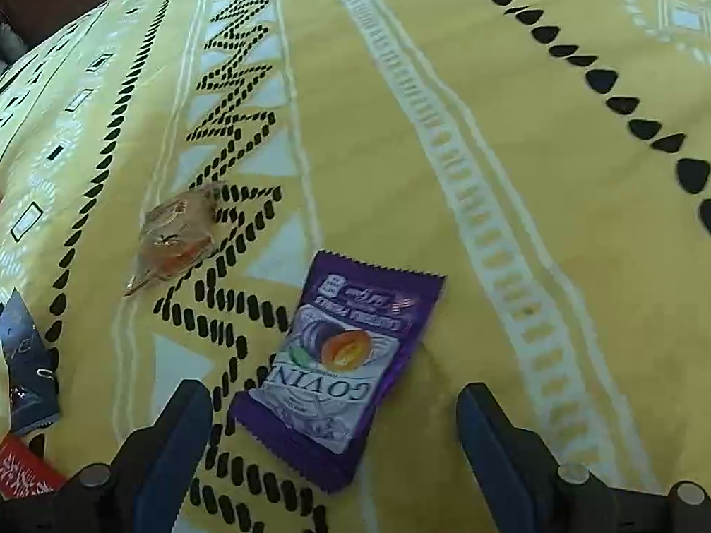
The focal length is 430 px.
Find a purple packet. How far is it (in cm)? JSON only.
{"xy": [358, 324], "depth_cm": 14.7}
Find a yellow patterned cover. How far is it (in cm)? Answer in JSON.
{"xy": [585, 94], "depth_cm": 16.5}
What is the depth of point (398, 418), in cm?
12.6
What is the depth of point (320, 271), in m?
0.17
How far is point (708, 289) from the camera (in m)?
0.10
